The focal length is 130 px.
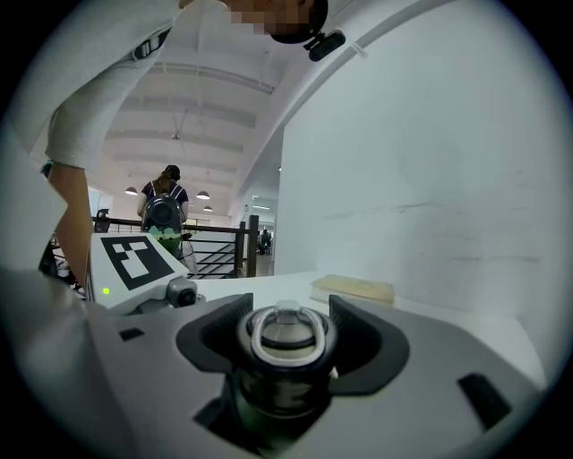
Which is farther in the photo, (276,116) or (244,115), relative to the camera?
(244,115)

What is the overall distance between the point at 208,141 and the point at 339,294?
15.423 feet

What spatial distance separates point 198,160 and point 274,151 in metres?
3.733

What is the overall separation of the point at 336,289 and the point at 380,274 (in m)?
0.206

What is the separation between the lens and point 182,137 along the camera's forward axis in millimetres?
2790

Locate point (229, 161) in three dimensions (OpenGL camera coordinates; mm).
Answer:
(-2093, 2397, -4264)

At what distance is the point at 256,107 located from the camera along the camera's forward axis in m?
2.414

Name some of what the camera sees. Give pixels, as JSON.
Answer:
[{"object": "metal lid", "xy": [286, 335]}]

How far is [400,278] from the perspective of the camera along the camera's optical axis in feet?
1.128

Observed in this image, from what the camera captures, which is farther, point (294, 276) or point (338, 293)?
point (294, 276)

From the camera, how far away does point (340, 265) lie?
0.570 metres

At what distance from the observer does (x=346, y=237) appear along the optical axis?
55.9cm

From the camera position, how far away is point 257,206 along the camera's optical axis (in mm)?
4782

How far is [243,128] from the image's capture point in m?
3.022

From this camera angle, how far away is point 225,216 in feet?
16.308

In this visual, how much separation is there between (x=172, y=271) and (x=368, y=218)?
1.848 ft

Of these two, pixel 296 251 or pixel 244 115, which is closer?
pixel 296 251

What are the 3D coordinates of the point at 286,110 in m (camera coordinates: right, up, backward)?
(-0.030, 1.278, -1.177)
